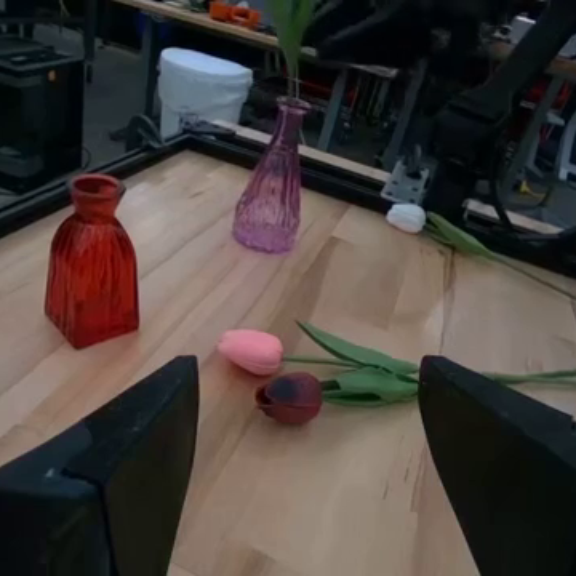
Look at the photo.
To come at the red vase located at [92, 304] from its side facing away from the gripper, should you approach it from its right or left, in the camera's view? Answer in JSON. Answer: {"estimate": "left"}
If the big green leaf located at [336, 346] should be pushed away from the red vase located at [92, 304], do the fingers go on its left or right side in the camera image? Answer in JSON. Answer: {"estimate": "left"}
